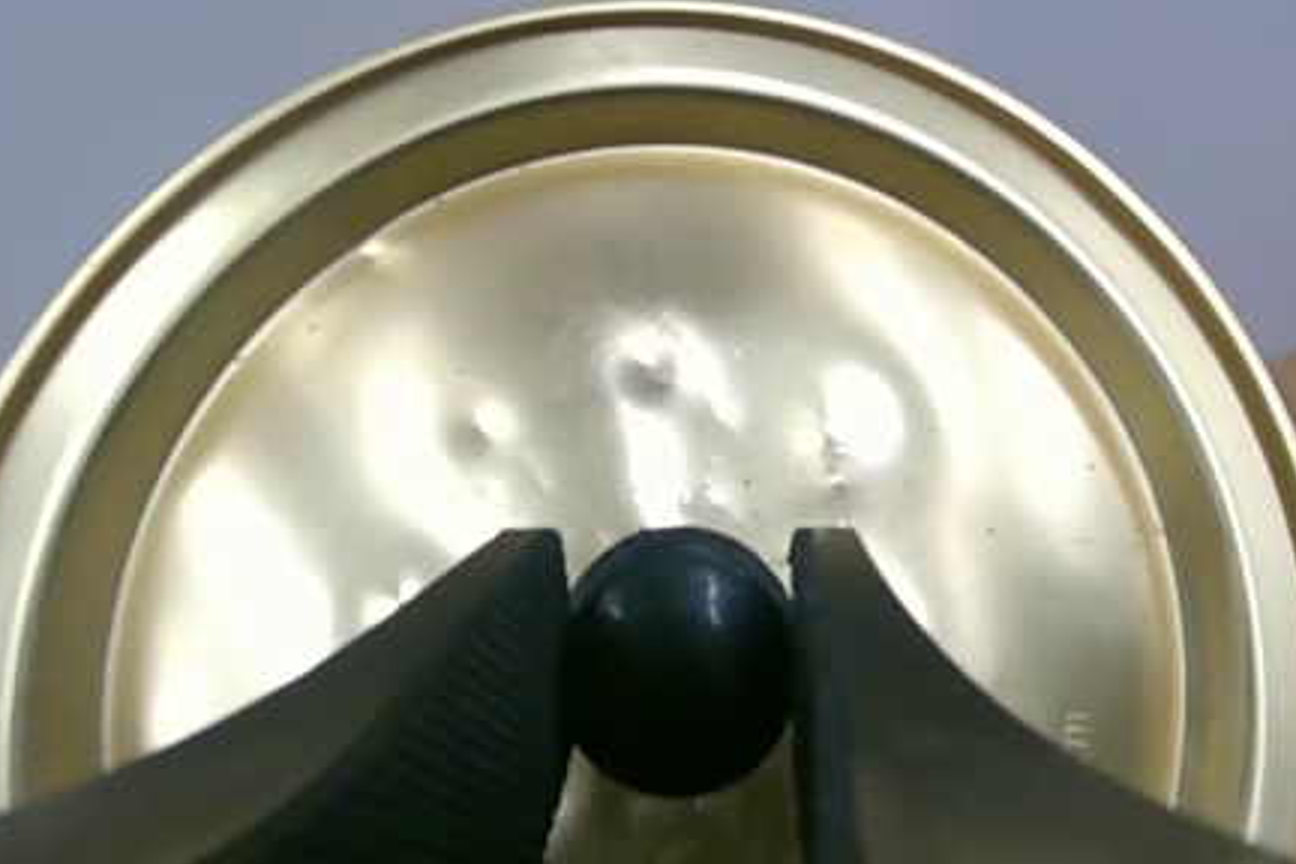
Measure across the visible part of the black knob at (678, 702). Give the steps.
Actual size ≈ 2.8 cm
Endpoints: (678, 529), (678, 796)
Size in pixels = 796 - 529 = 267 px
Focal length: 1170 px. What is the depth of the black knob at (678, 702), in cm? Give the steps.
Distance from the camera = focal length · actual size / size in pixels = 1170 · 2.8 / 267 = 12.3 cm
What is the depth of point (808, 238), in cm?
16.0
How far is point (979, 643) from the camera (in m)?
0.15
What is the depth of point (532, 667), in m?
0.11
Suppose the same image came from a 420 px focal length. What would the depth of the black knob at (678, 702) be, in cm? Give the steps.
Distance from the camera = focal length · actual size / size in pixels = 420 · 2.8 / 267 = 4.4 cm
